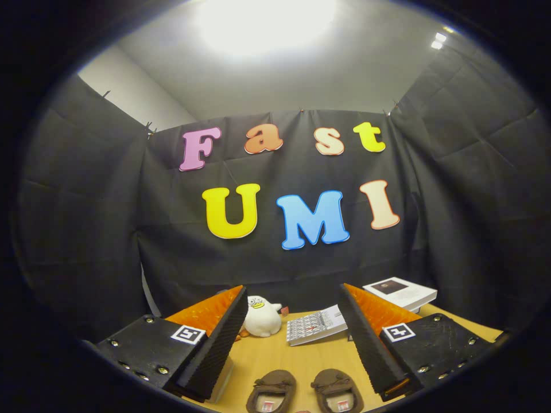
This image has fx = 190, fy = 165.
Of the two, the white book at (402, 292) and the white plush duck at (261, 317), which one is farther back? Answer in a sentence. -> Depth comparison of the white book at (402, 292) and the white plush duck at (261, 317): the farther is the white plush duck.
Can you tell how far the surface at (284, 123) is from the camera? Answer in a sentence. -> From the lens, the surface at (284, 123) is about 111 cm away.
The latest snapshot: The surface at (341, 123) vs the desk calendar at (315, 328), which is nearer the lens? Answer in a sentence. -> Between the desk calendar at (315, 328) and the surface at (341, 123), the nearer to the camera turns out to be the desk calendar at (315, 328).
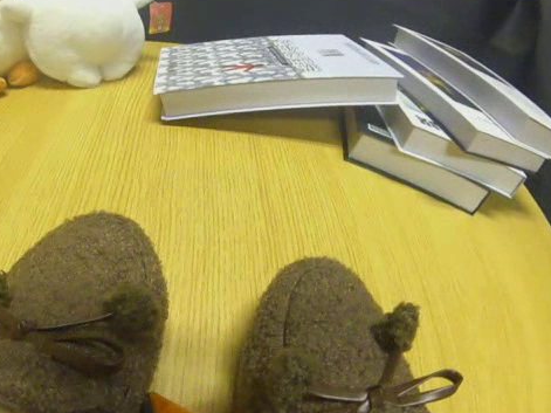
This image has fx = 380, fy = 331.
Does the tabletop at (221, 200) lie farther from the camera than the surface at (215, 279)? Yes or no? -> Yes
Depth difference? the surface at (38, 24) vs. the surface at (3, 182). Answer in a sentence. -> Along the viewing axis, the surface at (38, 24) lies beyond the surface at (3, 182) by 6 cm.
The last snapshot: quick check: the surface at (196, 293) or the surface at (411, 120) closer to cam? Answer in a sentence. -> Between the surface at (196, 293) and the surface at (411, 120), the one that comes first in depth is the surface at (196, 293).
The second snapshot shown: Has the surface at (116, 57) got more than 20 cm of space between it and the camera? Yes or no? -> Yes
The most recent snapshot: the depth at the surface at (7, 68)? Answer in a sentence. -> The camera depth at the surface at (7, 68) is 33 cm.
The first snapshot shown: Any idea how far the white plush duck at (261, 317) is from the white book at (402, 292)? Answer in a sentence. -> The Euclidean distance from the white plush duck at (261, 317) to the white book at (402, 292) measures 48 cm.
